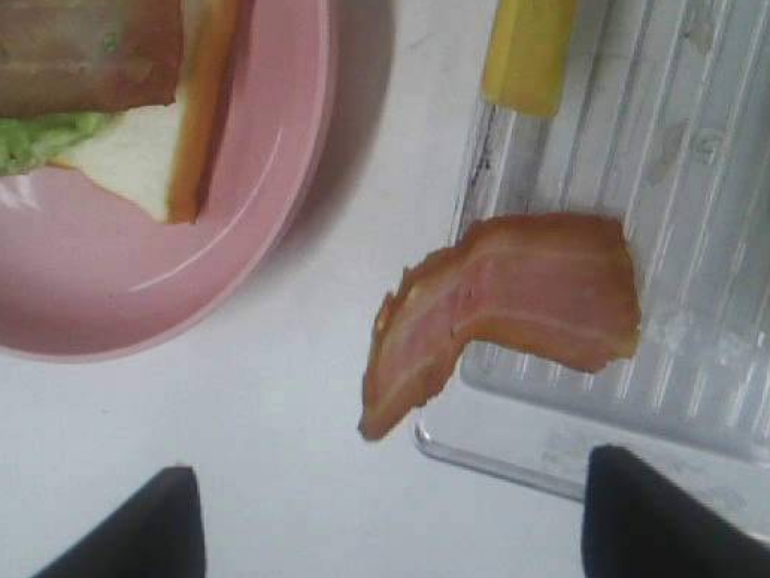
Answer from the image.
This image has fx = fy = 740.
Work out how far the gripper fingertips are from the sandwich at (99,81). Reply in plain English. Approximately 0.179 metres.
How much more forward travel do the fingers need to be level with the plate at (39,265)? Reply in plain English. Looks like 0.177 metres.
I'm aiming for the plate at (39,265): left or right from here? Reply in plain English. That's left.
